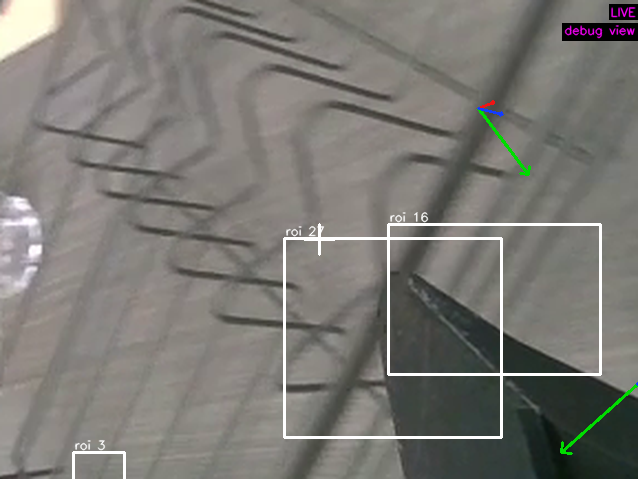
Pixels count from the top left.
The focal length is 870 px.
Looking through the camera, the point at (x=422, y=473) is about 122mm away.
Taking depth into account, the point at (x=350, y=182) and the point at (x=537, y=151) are 83mm apart.
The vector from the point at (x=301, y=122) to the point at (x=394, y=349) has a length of 251mm.
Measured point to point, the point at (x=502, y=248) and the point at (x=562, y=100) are 54mm apart.
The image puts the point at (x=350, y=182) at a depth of 358mm.
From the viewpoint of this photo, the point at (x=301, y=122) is 380mm away.
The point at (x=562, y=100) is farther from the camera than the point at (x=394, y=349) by 159mm.
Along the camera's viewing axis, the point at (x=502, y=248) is 309mm out.
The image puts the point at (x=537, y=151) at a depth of 303mm.
